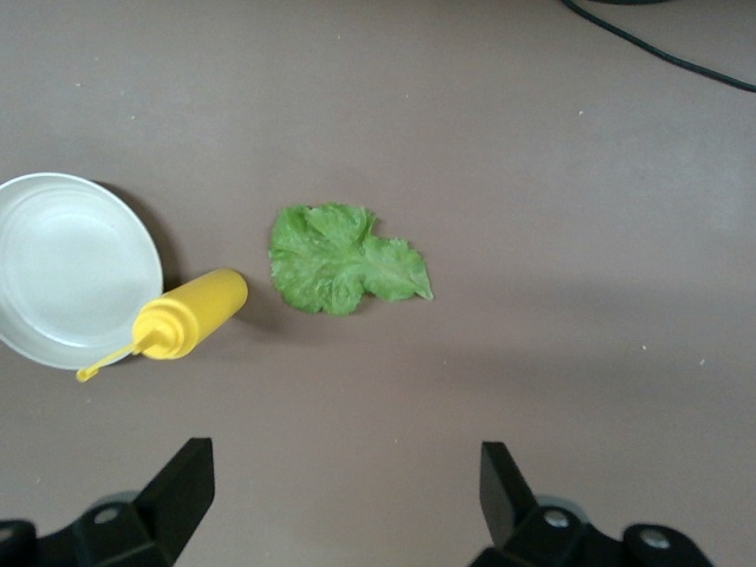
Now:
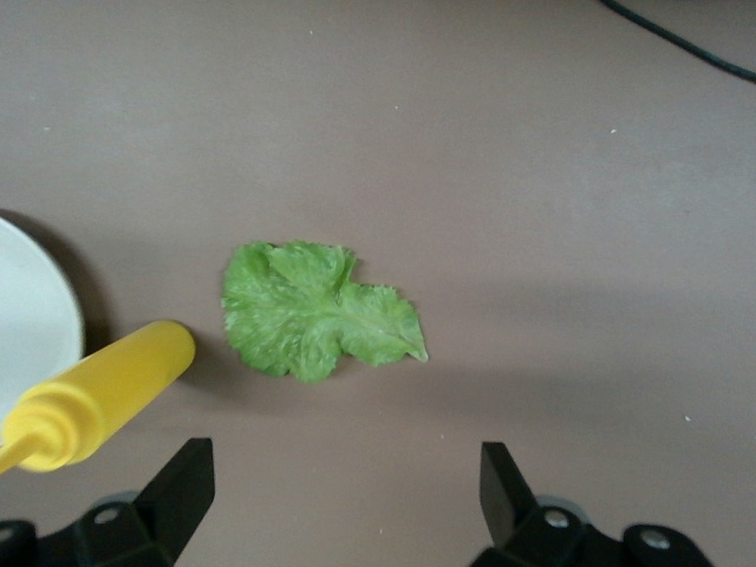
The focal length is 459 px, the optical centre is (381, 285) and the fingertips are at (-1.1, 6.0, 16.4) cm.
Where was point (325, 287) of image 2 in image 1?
[351, 240]
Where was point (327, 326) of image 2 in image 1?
[353, 271]
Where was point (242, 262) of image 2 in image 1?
[286, 221]
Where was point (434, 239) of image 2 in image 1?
[437, 201]
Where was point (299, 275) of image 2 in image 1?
[331, 230]
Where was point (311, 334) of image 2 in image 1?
[340, 277]
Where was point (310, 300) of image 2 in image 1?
[339, 251]
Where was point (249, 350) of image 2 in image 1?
[291, 291]
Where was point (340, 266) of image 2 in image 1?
[363, 223]
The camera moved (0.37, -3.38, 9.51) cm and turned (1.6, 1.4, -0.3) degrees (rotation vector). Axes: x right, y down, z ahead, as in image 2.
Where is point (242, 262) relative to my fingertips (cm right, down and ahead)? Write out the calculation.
In image 1: (286, 221)
Lens distortion: small
Corrected for the turn = (286, 221) rotated by (-1.6, -1.4, 0.3) degrees = (275, 233)
Shift in x = 275 - 242 = 33 px
Pixels from centre = 275 - 381 = -106 px
Depth = (focal length × move right - pixels from centre × move ahead) / shift = (459 × 0.37 - (-106) × 9.51) / 33 = (169.83 - (-1008.06)) / 33 = 1177.89 / 33 = 35.7 cm
Right of the camera = (x - centre x) × depth / focal length = (242 - 381) × 35.7 / 459 = -10.8 cm
Down from the camera = (y - centre y) × depth / focal length = (262 - 285) × 35.7 / 459 = -1.8 cm
From the fingertips = (right, down, depth) - fingertips = (-10.8, -1.8, 35.7) - (-1.1, 6.0, 16.4) = (-9.7, -7.8, 19.3) cm
Would the fingertips close on that exact spot? no
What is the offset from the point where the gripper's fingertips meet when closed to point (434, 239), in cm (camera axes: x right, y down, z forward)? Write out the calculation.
In image 1: (437, 201)
Lens distortion: small
Corrected for the turn = (437, 201) rotated by (-1.6, -1.4, 0.3) degrees = (426, 215)
Shift in y = 215 - 239 = -24 px
Pixels from centre = 215 - 285 = -70 px
Depth = (focal length × move down - pixels from centre × move ahead) / shift = (459 × (-3.38) - (-70) × 9.51) / (-24) = (-1551.42 - (-665.7)) / (-24) = -885.72 / (-24) = 36.9 cm
Right of the camera = (x - centre x) × depth / focal length = (434 - 381) × 36.9 / 459 = 4.3 cm
Down from the camera = (y - centre y) × depth / focal length = (239 - 285) × 36.9 / 459 = -3.7 cm
From the fingertips = (right, down, depth) - fingertips = (4.3, -3.7, 36.9) - (-1.1, 6.0, 16.4) = (5.4, -9.7, 20.5) cm
Would the fingertips close on that exact spot? no
